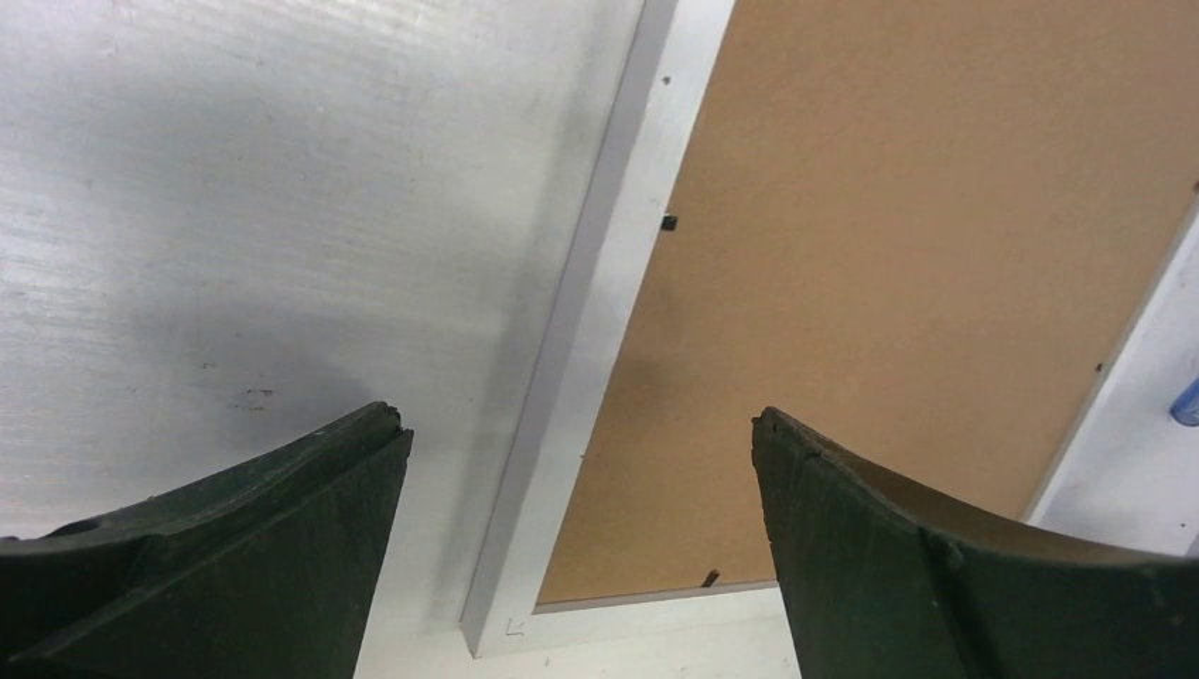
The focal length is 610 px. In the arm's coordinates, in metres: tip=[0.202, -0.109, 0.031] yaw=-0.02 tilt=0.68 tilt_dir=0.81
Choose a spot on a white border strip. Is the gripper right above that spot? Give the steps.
White border strip: pixel (680, 34)
Where the gripper would land: (532, 373)
Offset right in the image ≈ 0.042 m
Offset up in the image ≈ 0.086 m
Image right, in the arm's axes = (cos(yaw), sin(yaw)) = (cos(-0.02), sin(-0.02)) = (1.000, -0.020)
Image up, in the arm's axes = (-sin(yaw), cos(yaw)) = (0.020, 1.000)
Move = offset right × image right + offset up × image up = 0.042 × (1.000, -0.020) + 0.086 × (0.020, 1.000) = (0.044, 0.085) m
New position = tip + move = (0.202, -0.109) + (0.044, 0.085) = (0.246, -0.024) m
Length of the move = √(0.044² + 0.085²) = 0.096 m
Lined up (within 0.02 m)? 0.096 ≥ 0.02, so no
